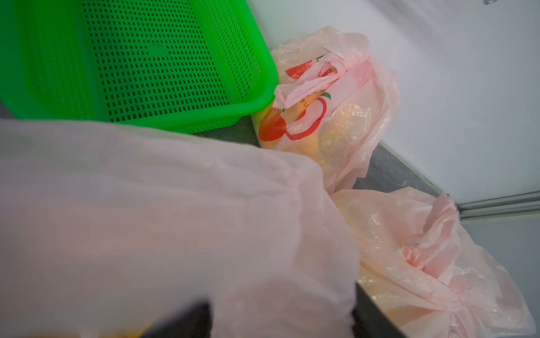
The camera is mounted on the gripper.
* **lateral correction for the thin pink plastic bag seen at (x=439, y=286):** right
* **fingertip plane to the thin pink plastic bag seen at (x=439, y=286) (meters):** 0.045
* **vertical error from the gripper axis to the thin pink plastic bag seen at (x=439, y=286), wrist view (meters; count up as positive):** -0.080
